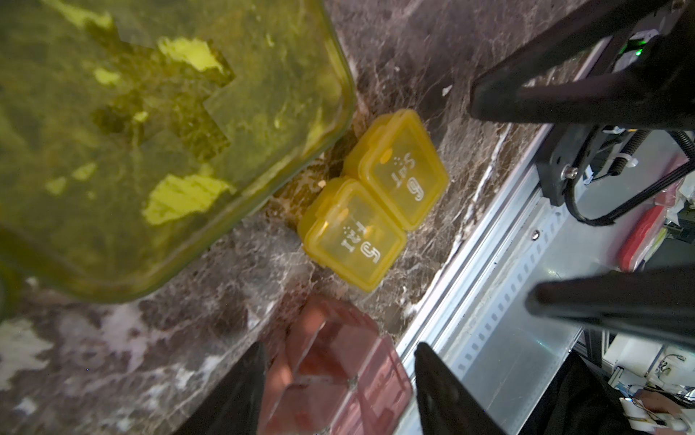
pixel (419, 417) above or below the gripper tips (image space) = below
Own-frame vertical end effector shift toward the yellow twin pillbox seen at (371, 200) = up
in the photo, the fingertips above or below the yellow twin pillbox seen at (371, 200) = below
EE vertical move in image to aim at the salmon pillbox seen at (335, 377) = down
